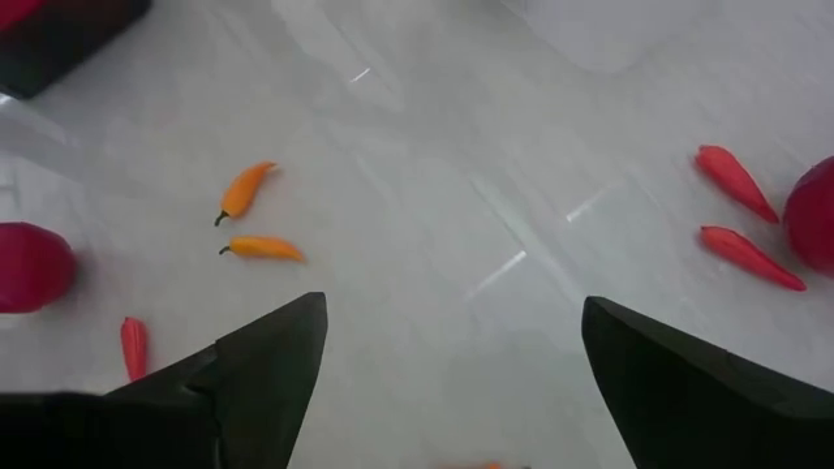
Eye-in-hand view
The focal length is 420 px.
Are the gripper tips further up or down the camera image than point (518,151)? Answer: Down.
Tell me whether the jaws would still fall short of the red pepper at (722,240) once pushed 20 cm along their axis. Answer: Nope.
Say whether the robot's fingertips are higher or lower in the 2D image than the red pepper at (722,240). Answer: Lower.
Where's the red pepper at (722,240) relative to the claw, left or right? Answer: right
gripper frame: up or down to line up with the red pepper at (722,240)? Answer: Down.
